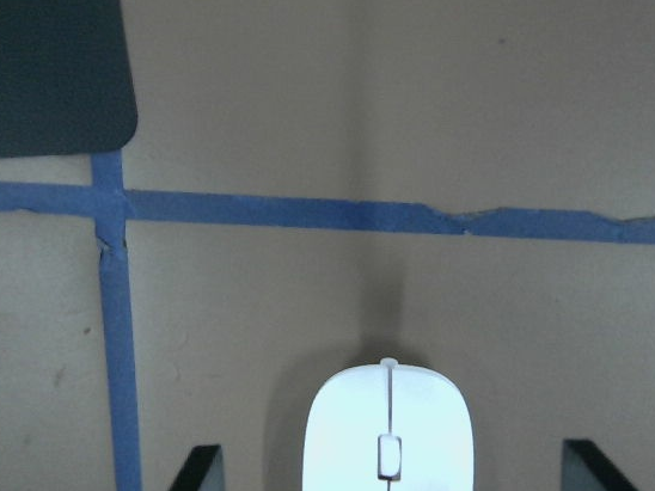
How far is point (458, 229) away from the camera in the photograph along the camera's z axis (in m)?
0.179

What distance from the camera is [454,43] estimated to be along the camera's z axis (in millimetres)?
164

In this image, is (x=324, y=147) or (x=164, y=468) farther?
(x=164, y=468)

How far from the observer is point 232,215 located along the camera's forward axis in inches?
7.12

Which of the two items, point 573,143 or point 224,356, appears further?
point 224,356

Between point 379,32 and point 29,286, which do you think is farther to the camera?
point 29,286

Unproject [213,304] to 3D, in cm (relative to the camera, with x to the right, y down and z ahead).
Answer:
(-3.9, 2.0, 19.0)

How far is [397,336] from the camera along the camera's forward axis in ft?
0.624

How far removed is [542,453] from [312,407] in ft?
0.289

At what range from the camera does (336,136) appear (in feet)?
0.567

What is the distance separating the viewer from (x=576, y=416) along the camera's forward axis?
195 millimetres

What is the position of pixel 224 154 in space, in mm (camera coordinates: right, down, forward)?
(-32, -28, 176)

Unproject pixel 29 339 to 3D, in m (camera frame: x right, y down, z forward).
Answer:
(-0.104, 0.033, 0.197)

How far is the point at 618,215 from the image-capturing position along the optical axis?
6.89 inches

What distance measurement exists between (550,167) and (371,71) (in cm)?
6.3

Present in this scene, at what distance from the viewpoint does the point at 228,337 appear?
193 mm

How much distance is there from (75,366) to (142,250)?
5.1 cm

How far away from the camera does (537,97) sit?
16.7 centimetres

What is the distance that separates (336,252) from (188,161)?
0.181ft

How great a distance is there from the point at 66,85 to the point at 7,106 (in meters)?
0.020

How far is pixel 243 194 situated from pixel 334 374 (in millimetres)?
70
